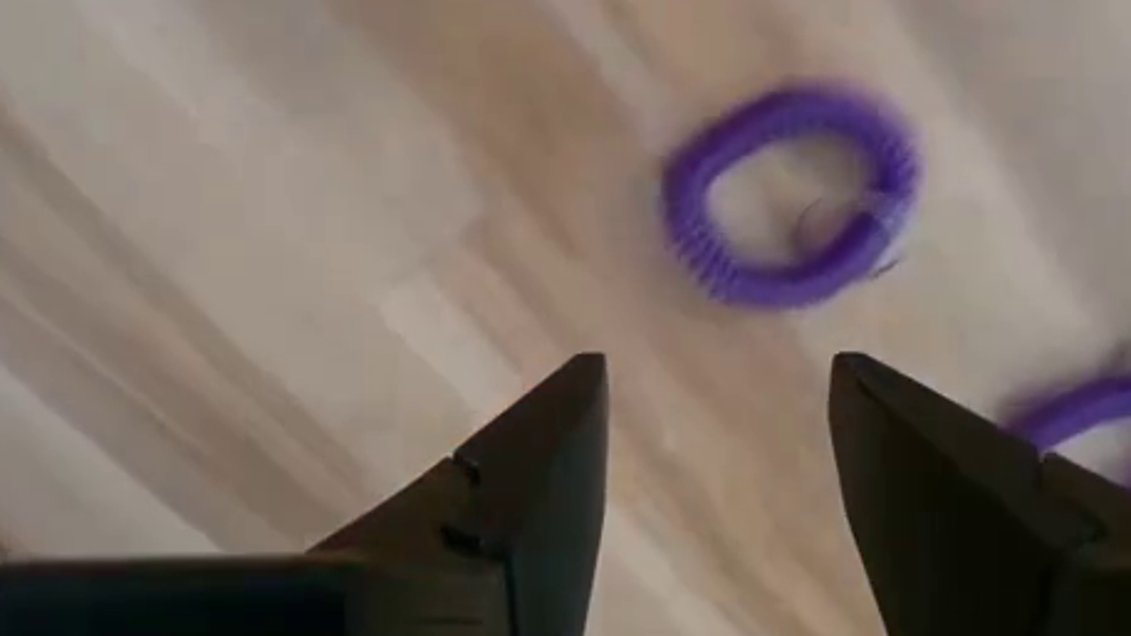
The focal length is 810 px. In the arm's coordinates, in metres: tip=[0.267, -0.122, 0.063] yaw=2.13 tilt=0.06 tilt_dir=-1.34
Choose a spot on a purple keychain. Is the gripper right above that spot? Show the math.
Purple keychain: pixel (790, 196)
Spot straight below the gripper: (722, 215)
Offset right in the picture: about 0.015 m
Offset up in the picture: about 0.003 m
Picture right, in the arm's axes = (cos(yaw), sin(yaw)) = (cos(2.13), sin(2.13)) = (-0.531, 0.848)
Picture up, in the arm's axes = (-sin(yaw), cos(yaw)) = (-0.848, -0.531)
Move = offset right * picture right + offset up * picture up = 0.015 * (-0.531, 0.848) + 0.003 * (-0.848, -0.531) = (-0.011, 0.011) m
New position = tip + move = (0.267, -0.122) + (-0.011, 0.011) = (0.256, -0.111) m
Length of the move = sqrt((-0.011)^2 + 0.011^2) = 0.016 m
Lined up (within 0.02 m)? 0.016 < 0.02, so yes
